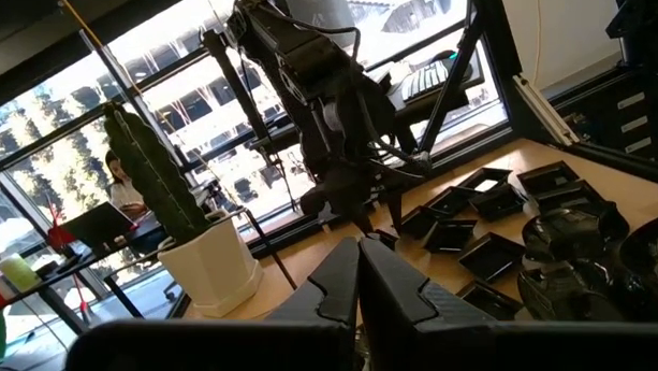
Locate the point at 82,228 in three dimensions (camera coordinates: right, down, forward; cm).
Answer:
(-147.8, 25.7, 204.7)

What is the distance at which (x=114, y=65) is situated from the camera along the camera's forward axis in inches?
114.38

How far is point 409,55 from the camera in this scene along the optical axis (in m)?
2.905

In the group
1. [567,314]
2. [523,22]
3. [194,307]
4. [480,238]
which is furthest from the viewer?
[523,22]

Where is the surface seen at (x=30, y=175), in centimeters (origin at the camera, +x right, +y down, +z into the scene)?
(-277.2, -9.0, 317.4)

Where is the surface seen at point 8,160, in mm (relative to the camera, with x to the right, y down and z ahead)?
(-2926, -225, 3118)

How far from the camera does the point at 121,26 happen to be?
271.9cm

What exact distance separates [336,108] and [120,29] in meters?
3.078

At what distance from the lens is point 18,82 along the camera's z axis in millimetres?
2840

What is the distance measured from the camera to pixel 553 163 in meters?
0.489

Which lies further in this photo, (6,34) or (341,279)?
(6,34)

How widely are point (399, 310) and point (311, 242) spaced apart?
1.991 feet

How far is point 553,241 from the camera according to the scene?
1.144ft

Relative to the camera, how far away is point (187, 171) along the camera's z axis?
10.777ft

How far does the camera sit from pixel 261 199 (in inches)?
131.24

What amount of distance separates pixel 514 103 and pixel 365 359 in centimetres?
51.7

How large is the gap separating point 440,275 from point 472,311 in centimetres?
37.3

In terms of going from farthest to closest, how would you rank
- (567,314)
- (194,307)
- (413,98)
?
(413,98) → (194,307) → (567,314)

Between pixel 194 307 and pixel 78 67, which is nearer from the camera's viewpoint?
pixel 194 307

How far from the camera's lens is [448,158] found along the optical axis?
2.165ft

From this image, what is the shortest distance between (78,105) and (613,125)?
11.943 ft

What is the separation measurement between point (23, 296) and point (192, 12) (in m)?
2.294
